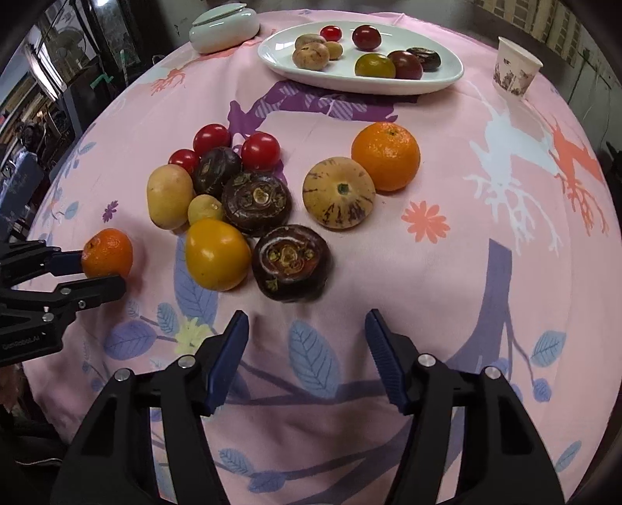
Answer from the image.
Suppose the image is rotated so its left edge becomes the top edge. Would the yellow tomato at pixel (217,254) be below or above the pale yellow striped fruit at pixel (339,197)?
above

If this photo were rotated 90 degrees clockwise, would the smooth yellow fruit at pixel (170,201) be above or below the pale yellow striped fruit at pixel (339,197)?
above

